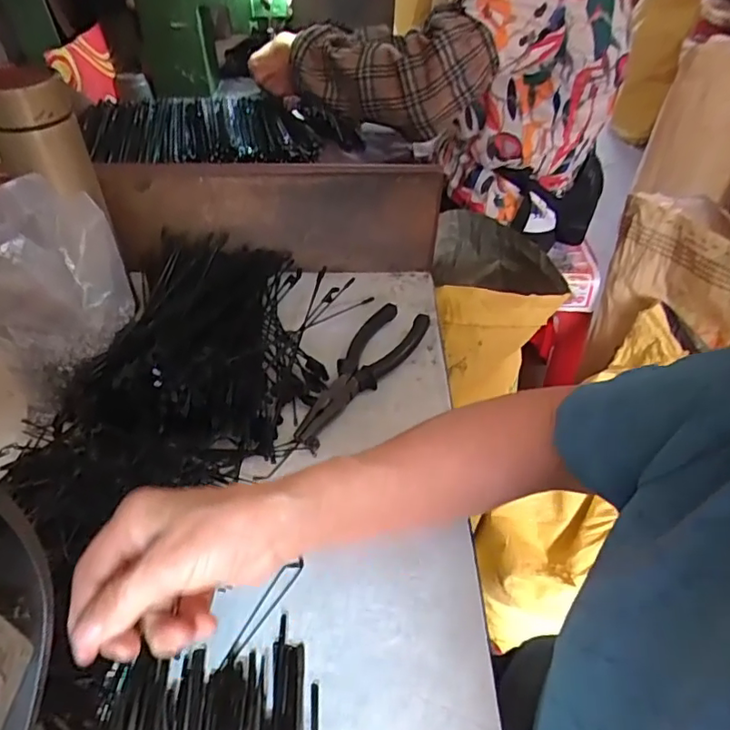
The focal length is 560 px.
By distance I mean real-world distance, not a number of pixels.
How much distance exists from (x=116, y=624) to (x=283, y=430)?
0.705 ft

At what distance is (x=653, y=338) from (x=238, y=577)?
0.866 m

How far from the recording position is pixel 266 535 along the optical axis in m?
0.280

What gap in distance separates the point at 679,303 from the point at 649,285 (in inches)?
2.45

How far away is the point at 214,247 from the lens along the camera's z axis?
0.605 meters

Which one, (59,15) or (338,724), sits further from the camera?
(59,15)

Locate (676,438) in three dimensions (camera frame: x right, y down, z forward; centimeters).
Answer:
(15.0, 3.5, 26.9)

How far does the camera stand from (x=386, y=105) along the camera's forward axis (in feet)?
2.491

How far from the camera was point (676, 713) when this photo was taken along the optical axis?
21.0 centimetres

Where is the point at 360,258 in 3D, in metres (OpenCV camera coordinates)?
(-0.005, -0.116, 0.609)

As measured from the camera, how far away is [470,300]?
62.6 cm

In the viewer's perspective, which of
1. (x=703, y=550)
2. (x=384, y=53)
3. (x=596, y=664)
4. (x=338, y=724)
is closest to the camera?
(x=703, y=550)

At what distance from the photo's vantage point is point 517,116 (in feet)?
2.765

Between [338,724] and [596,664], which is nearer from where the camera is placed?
[596,664]

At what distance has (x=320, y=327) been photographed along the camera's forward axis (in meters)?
0.543

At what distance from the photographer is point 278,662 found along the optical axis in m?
0.334

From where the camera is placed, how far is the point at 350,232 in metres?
0.584

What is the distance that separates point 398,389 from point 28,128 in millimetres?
353

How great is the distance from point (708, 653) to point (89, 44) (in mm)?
987

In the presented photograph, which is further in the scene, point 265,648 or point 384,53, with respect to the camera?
point 384,53

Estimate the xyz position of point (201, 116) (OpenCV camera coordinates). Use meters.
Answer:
(-0.241, -0.365, 0.821)

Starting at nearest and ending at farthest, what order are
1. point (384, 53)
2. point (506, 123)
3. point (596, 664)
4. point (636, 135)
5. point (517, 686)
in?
point (596, 664) < point (517, 686) < point (384, 53) < point (506, 123) < point (636, 135)

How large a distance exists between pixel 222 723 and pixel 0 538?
0.565 feet
